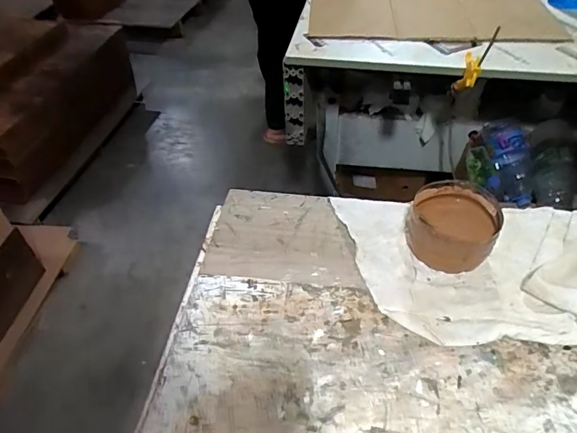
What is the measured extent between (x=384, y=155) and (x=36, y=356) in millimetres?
1451

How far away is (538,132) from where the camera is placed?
1.342 meters

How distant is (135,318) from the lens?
1.771 m

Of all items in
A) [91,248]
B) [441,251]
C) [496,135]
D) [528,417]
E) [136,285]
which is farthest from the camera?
[91,248]

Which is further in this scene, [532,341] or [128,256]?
[128,256]

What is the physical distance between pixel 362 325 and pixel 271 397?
0.128 metres

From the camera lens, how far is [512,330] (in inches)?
18.59

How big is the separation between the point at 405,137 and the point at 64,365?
1459 millimetres

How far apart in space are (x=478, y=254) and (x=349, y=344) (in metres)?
0.191

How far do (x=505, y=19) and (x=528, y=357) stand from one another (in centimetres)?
98.9

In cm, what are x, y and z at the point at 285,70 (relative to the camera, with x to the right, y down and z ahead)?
(-0.7, -36.7, 110.3)

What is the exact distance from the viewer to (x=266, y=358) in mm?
468

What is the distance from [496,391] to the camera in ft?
1.423

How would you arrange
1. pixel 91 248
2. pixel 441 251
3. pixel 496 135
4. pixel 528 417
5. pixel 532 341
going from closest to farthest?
pixel 528 417 < pixel 532 341 < pixel 441 251 < pixel 496 135 < pixel 91 248

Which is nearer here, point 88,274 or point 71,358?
point 71,358

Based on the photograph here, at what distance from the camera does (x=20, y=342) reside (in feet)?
5.277

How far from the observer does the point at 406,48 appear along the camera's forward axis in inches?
42.65

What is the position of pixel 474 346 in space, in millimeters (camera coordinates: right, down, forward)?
(199, 139, 466)

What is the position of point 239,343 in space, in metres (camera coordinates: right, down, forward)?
(-0.053, 0.138, 0.483)

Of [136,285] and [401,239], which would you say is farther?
[136,285]

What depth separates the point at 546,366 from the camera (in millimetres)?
451

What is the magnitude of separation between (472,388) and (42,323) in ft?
5.422

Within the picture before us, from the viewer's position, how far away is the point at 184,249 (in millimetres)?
2054
